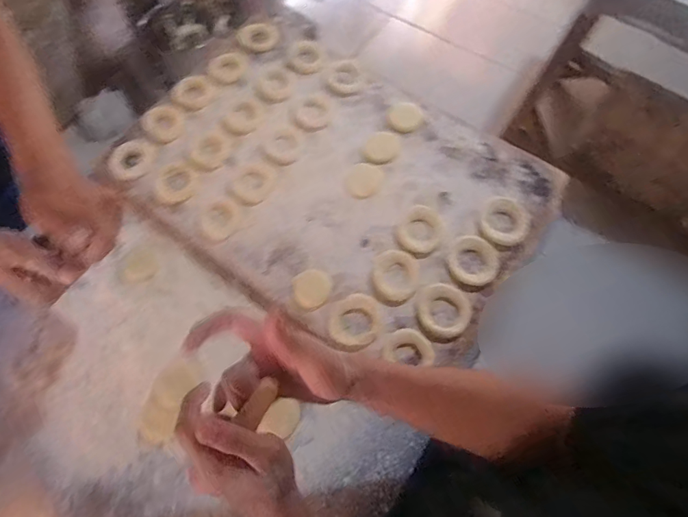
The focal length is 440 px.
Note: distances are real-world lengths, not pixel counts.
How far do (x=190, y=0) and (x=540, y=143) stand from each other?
141.5 cm

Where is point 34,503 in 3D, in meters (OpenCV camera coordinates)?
(-0.365, 0.289, 0.492)

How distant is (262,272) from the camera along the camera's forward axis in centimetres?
59.6

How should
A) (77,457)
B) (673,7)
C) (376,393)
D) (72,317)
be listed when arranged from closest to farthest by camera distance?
(376,393) → (77,457) → (72,317) → (673,7)

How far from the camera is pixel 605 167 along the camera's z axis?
5.645ft

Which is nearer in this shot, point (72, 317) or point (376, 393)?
point (376, 393)

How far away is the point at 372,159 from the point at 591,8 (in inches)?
43.76

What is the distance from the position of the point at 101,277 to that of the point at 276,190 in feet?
0.915

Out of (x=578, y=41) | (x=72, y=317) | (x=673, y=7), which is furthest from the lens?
(x=578, y=41)

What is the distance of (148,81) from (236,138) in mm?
1538

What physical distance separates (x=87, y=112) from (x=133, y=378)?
1.633 m

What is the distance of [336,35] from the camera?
2289mm

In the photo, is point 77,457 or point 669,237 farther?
point 669,237

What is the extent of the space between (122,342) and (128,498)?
185 mm

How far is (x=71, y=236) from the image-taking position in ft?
1.343

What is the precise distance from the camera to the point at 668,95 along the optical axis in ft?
6.089

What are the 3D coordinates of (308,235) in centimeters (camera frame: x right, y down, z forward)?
(-5.2, -3.3, 62.7)

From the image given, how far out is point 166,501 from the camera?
0.503 m

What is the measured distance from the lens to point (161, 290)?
0.594 m

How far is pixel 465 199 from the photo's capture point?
2.150 feet

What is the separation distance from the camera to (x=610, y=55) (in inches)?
73.89

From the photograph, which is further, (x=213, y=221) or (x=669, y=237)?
(x=669, y=237)

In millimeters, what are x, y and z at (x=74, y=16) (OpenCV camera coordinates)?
(-1036, -927, 1609)
